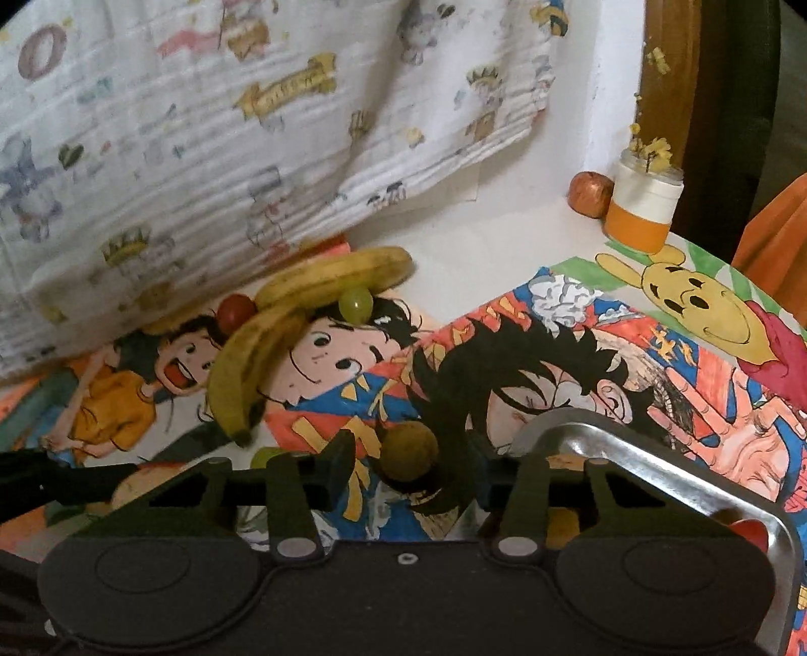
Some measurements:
The distance from the camera to the orange-and-white cup near (645, 199) is 32.2 cm.
The green fruit near (357, 299) measures 2.4 cm across.
In terms of distance to the camera, between the green fruit near (357, 299) and the brown fruit near (589, 189) the larger belongs to the brown fruit.
